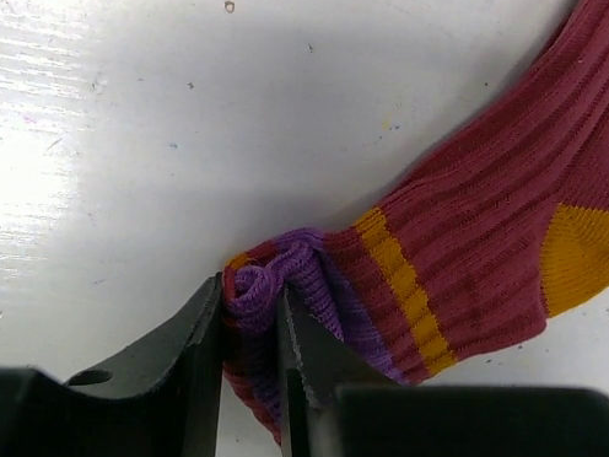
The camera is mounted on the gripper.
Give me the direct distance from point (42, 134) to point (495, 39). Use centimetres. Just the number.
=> 13.4
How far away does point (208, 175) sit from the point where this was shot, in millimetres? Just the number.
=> 140
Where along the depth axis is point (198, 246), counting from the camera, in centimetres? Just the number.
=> 14.7
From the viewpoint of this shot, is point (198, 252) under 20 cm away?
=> yes
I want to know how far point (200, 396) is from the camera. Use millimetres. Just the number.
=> 85
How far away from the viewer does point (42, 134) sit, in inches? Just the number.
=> 4.8
